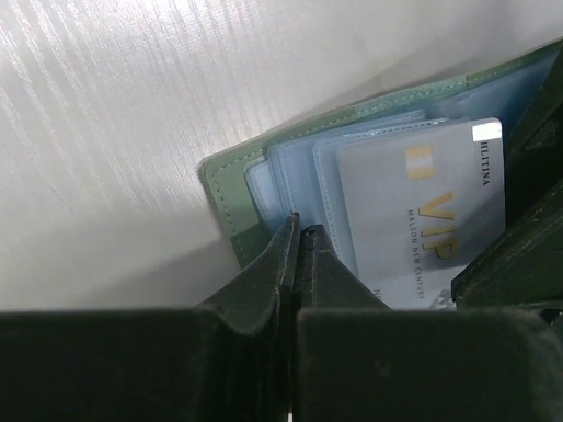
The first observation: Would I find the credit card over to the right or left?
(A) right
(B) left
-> A
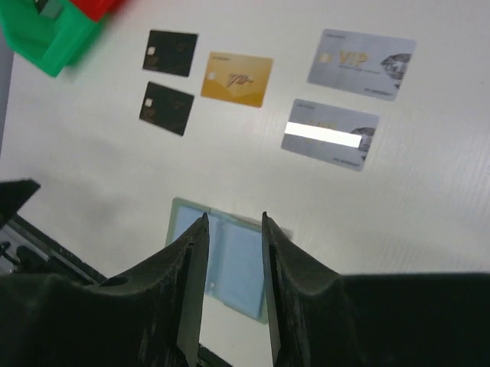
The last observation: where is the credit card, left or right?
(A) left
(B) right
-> B
